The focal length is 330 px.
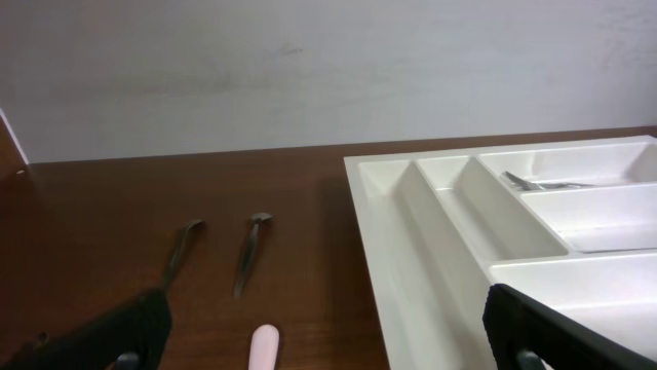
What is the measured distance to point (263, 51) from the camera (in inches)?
21.45

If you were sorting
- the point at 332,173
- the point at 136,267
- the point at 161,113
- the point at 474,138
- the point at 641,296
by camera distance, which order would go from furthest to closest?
the point at 474,138, the point at 161,113, the point at 332,173, the point at 136,267, the point at 641,296

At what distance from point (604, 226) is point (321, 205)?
0.34 metres

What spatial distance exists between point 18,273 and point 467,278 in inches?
18.83

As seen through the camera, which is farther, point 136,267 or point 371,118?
point 371,118

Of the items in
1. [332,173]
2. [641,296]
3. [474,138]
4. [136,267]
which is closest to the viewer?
[641,296]

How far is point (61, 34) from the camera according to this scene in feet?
1.71

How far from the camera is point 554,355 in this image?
2.64 inches

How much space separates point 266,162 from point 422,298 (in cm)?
36.1

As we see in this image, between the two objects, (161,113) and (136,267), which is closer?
(136,267)

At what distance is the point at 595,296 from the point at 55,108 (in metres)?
0.80

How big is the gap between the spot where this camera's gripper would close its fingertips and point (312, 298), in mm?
239

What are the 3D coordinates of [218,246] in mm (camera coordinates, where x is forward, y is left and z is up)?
(395, 132, -71)

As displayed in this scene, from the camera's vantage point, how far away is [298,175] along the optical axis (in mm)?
536

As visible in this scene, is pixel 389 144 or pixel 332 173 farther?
pixel 389 144

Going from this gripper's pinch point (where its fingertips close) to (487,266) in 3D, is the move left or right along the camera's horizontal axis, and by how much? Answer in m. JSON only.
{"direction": "right", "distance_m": 0.136}

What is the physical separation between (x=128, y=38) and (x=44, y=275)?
371 millimetres

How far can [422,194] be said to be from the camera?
0.41m

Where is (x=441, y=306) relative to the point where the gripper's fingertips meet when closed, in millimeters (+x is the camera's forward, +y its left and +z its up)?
(217, -107, -80)

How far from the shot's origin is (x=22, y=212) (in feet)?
1.57

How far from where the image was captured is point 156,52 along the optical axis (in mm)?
538

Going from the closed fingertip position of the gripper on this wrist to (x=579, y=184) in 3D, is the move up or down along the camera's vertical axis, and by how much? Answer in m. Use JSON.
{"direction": "up", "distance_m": 0.036}

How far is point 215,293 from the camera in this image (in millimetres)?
332

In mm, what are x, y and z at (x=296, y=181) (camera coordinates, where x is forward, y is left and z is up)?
(520, 52, 7)

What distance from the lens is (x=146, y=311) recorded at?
0.275ft

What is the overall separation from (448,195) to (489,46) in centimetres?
28.0

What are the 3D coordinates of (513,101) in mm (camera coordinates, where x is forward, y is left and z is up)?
(601, -334, 154)
